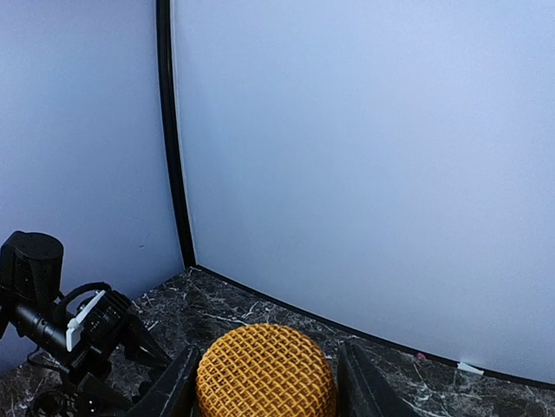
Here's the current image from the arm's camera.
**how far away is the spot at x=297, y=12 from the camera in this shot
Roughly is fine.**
49 centimetres

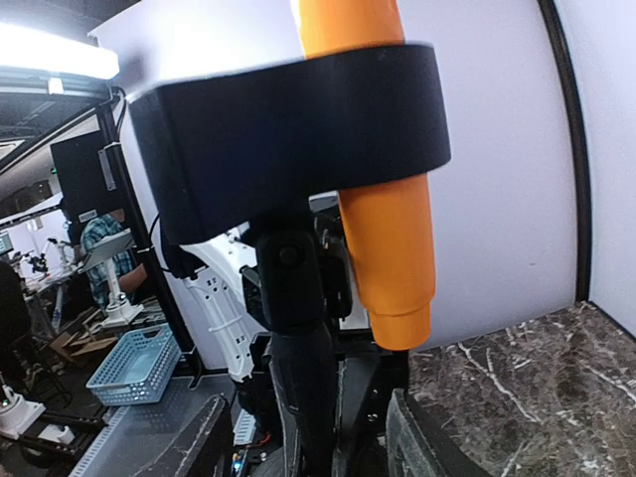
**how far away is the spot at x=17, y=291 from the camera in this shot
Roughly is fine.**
184 centimetres

